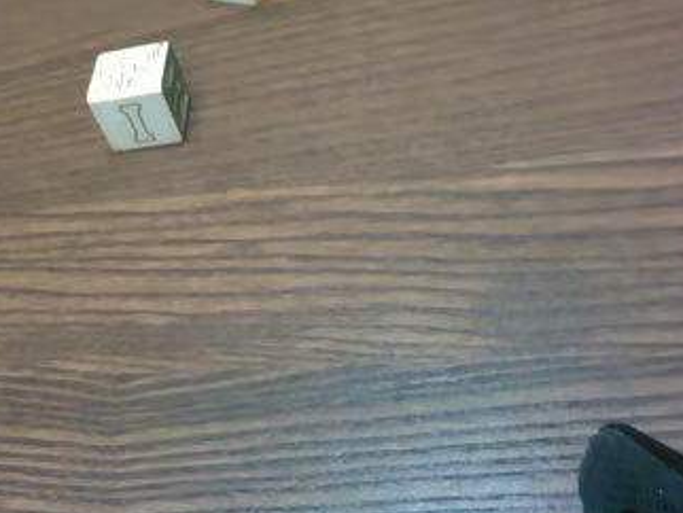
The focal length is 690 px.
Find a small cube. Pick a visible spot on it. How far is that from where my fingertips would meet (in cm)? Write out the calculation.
Where the fingertips would meet: at (253, 457), depth ~ 9.5 cm
Small cube: at (136, 92), depth ~ 25.9 cm
Forward = object depth - fingertip depth = 25.9 - 9.5 = 16.4 cm
Right of the fingertips ~ -4.4 cm
Down from the fingertips ~ -7.7 cm
Total distance = sqrt(forward**2 + right**2 + down**2) = sqrt(16.4**2 + (-4.4)**2 + (-7.7)**2) = 18.6 cm
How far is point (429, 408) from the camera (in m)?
0.186
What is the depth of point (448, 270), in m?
0.212
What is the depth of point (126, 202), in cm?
26.4
